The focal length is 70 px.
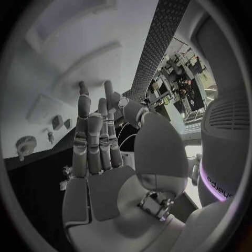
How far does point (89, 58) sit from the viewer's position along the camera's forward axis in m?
0.068

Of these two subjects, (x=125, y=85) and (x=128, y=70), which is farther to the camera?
(x=125, y=85)

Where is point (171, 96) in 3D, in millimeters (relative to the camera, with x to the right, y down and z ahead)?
(800, -410, 1036)

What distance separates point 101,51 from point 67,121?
5.68 inches

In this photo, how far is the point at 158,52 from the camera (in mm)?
129

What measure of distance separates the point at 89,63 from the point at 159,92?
156.4 centimetres

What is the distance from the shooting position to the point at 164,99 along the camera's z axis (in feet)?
3.810

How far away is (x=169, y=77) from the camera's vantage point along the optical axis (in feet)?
5.793

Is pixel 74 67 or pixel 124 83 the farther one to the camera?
pixel 124 83

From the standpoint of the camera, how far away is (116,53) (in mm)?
85

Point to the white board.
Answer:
(52, 68)

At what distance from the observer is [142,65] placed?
0.509 feet

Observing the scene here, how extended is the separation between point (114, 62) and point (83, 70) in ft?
0.168

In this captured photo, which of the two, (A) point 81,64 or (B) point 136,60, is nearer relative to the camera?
(A) point 81,64

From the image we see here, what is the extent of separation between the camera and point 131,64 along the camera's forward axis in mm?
128

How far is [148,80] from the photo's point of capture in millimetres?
265

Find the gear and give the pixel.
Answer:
(25,143)

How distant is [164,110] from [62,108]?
1345 millimetres

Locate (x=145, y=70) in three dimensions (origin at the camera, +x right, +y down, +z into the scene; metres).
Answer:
(0.061, -0.131, 0.181)
